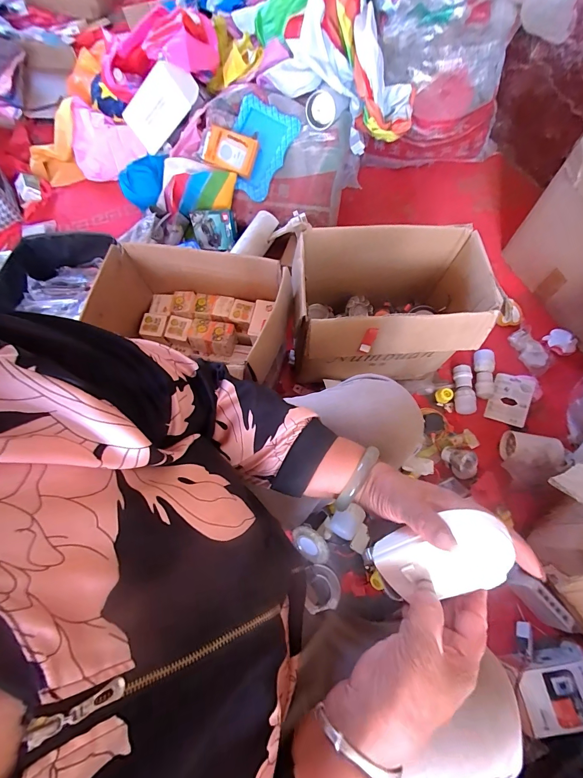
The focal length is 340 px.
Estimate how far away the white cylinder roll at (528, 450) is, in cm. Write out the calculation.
Endpoints: (499, 445), (566, 451)
True span ≈ 15.8 cm
Apparent span = √((566 − 499)² + (451 − 445)²) = 67 px
Depth = focal length × true span ÷ apparent span = 340 × 15.8 ÷ 67 = 80.2 cm
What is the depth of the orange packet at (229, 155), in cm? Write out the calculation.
Endpoints: (203, 142), (255, 161)
True span ≈ 14.8 cm
Apparent span = √((255 − 203)² + (161 − 142)²) = 55 px
Depth = focal length × true span ÷ apparent span = 340 × 14.8 ÷ 55 = 91.5 cm
